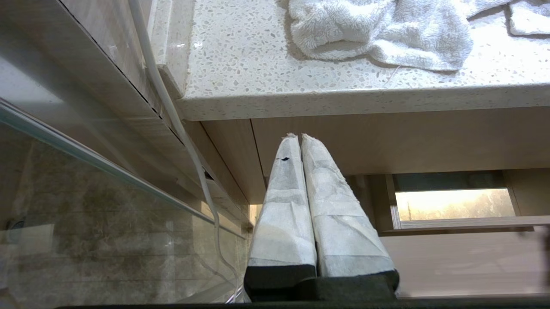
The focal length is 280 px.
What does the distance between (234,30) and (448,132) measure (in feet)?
0.975

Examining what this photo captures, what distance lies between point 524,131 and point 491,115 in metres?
0.090

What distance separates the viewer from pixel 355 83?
0.217 metres

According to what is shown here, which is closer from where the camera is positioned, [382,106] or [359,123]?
[382,106]

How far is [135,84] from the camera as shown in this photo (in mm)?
168

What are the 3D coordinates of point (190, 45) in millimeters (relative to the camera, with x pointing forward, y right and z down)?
(230, -70, -96)

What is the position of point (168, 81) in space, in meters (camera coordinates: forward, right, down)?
(0.193, -0.075, -0.055)

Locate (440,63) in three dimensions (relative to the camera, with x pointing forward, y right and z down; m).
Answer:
(0.218, 0.134, -0.078)

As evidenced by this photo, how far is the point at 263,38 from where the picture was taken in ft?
0.761

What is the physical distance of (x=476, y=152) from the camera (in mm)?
434

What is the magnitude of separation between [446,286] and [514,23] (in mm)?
655

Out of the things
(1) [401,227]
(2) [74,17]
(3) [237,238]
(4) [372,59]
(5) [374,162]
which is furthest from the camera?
(3) [237,238]

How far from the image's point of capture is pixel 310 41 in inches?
8.24

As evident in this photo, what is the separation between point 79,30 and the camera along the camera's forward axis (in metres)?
0.125

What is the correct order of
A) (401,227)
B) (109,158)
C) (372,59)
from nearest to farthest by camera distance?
1. (109,158)
2. (372,59)
3. (401,227)

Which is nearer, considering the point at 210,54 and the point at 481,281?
the point at 210,54

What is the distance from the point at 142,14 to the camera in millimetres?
167

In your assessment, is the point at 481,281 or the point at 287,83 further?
the point at 481,281

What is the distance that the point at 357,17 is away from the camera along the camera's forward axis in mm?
199

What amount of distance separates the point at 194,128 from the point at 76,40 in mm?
151

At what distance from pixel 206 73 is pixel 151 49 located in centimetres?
4.6

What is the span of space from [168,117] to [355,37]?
15.6 cm

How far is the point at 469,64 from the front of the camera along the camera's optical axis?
225 mm
